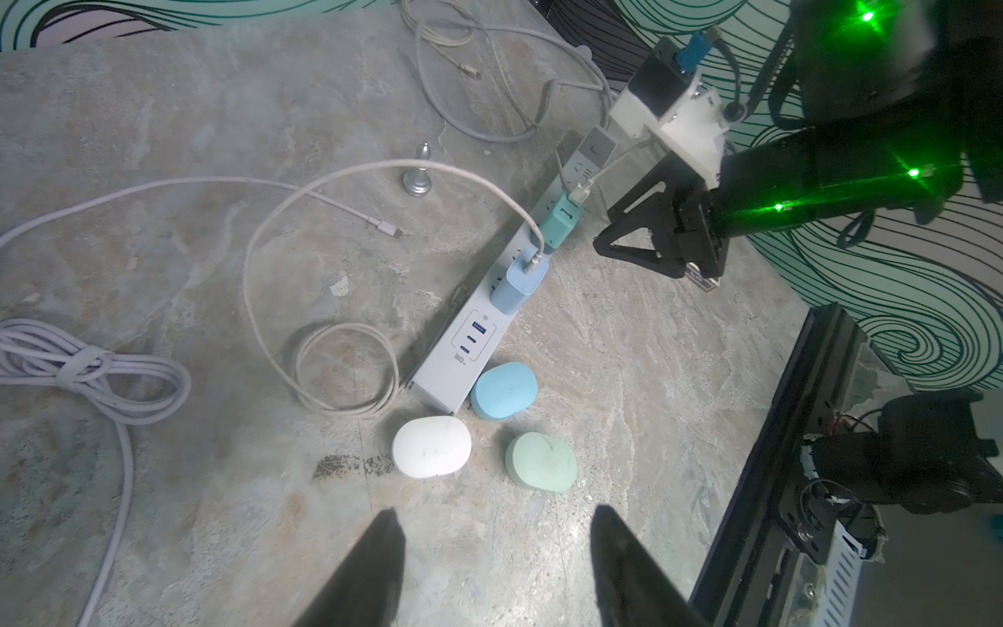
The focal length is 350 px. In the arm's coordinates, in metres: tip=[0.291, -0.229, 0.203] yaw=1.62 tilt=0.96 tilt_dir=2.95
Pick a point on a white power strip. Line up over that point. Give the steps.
White power strip: at (451, 369)
Going straight down, the gripper lands at: (411, 509)
Offset right in the image: about 0.019 m
Offset up in the image: about 0.094 m
Image right, in the arm's axes = (cos(yaw), sin(yaw)) = (cos(1.62), sin(1.62)) = (-0.049, 0.999)
Image up, in the arm's axes = (-sin(yaw), cos(yaw)) = (-0.999, -0.049)
Move = offset right * image right + offset up * image up = 0.019 * (-0.049, 0.999) + 0.094 * (-0.999, -0.049) = (-0.095, 0.014) m
Target = tip + move = (0.291, -0.229) + (-0.095, 0.014) = (0.196, -0.215) m
Length of the move = sqrt((-0.095)^2 + 0.014^2) = 0.096 m
Lined up before the move (within 0.02 m)? 0.096 >= 0.02, so no
